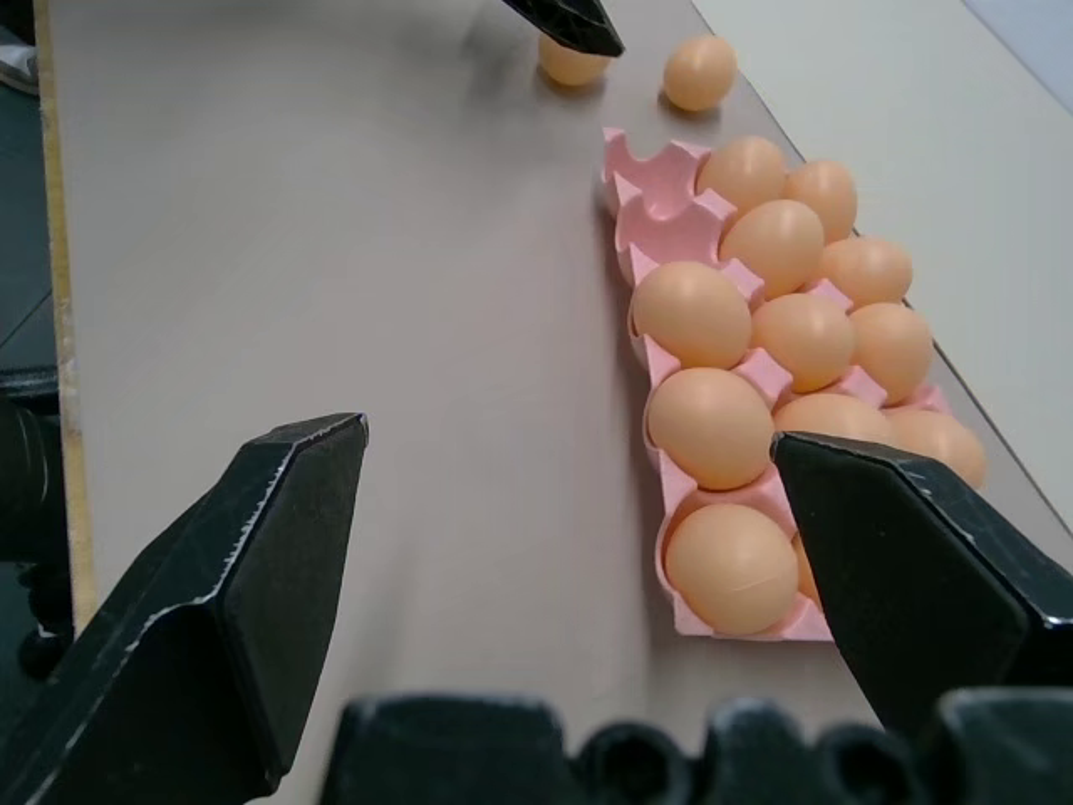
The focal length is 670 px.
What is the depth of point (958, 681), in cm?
6.5
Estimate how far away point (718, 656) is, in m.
0.219
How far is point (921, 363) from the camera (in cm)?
26.5
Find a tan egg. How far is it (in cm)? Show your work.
Position in the image: (710, 418)
Edge pixels: (666, 381), (763, 470)
Size in the image = sqrt((763 - 666)^2 + (470 - 381)^2) = 132 px
Physical size: about 4.3 cm
Depth = focal length * physical size / size in the image = 670 * 4.3 / 132 = 21.8 cm
